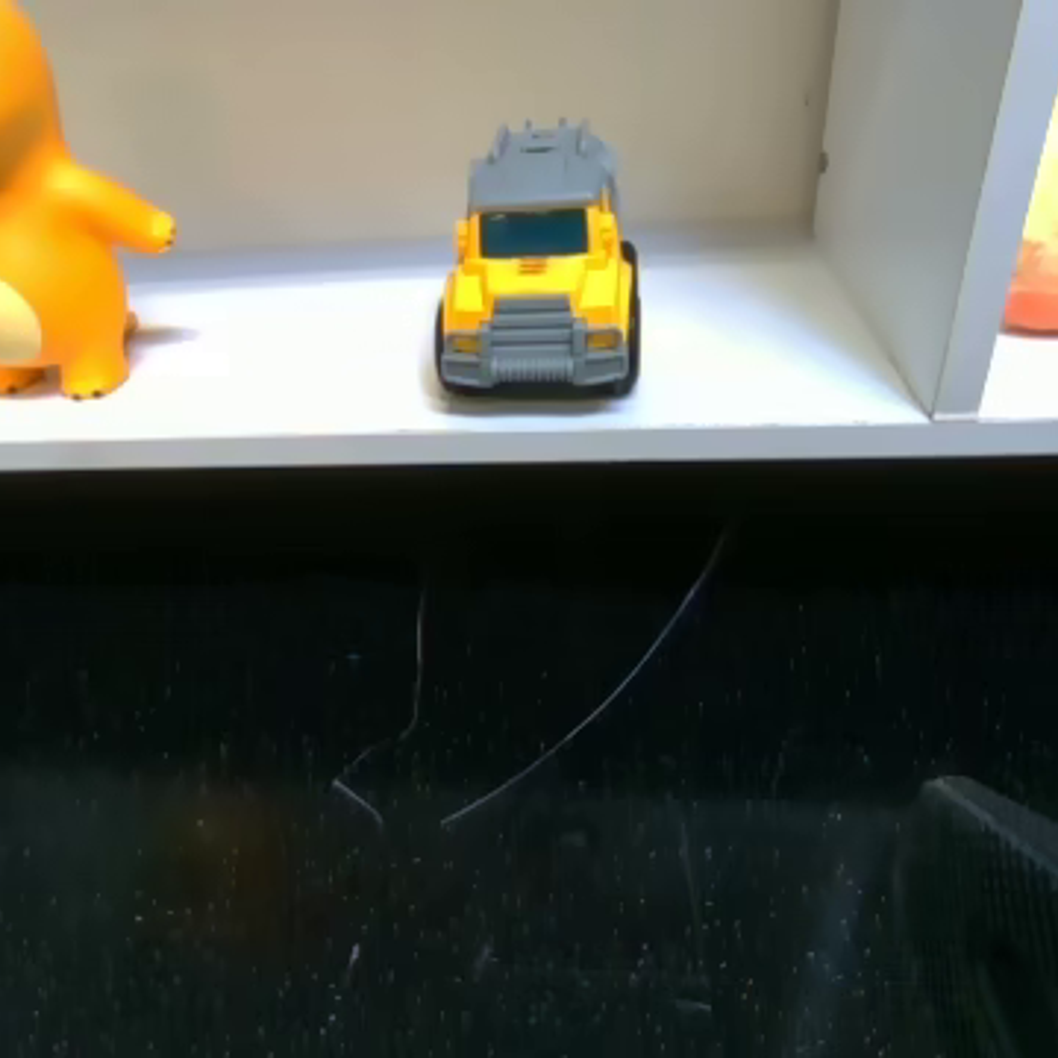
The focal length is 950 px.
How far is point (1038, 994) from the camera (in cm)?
7.8
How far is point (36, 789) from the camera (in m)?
0.318
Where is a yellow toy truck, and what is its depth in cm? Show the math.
Location: (539, 312)
Edge pixels: (537, 130), (537, 389)
Span in the image = 389 - 130 = 259 px
True span ≈ 8.1 cm
Distance = focal length × true span / span in the image = 950 × 8.1 / 259 = 29.7 cm
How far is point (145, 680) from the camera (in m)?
0.358
